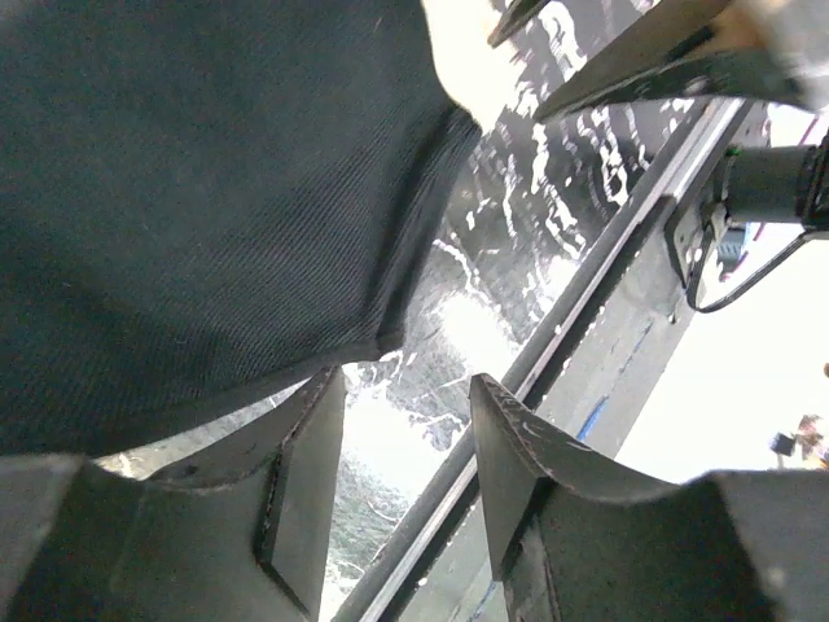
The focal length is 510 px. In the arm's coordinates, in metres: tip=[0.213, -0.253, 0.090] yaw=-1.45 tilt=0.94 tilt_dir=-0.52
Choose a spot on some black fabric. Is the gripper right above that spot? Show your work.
Black fabric: pixel (228, 171)
Spot straight below the gripper: (305, 343)
Gap right in the image ≈ -0.027 m
Gap up in the image ≈ 0.064 m
Image right, in the arm's axes = (cos(yaw), sin(yaw)) = (cos(-1.45), sin(-1.45)) = (0.121, -0.993)
Image up, in the arm's axes = (-sin(yaw), cos(yaw)) = (0.993, 0.121)
Move = gap right × image right + gap up × image up = -0.027 × (0.121, -0.993) + 0.064 × (0.993, 0.121) = (0.060, 0.035) m
Target = tip + move = (0.213, -0.253) + (0.060, 0.035) = (0.273, -0.218) m
Length of the move = √(0.060² + 0.035²) = 0.069 m
Lined up (within 0.02 m)? 0.069 ≥ 0.02, so no
